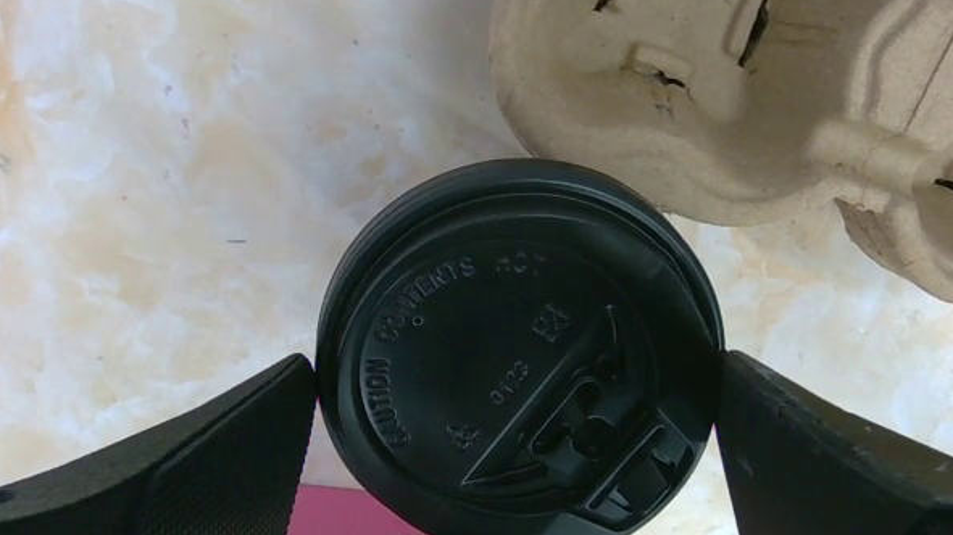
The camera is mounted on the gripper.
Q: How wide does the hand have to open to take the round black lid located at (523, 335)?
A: around 8.6 centimetres
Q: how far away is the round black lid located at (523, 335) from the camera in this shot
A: around 14.1 centimetres
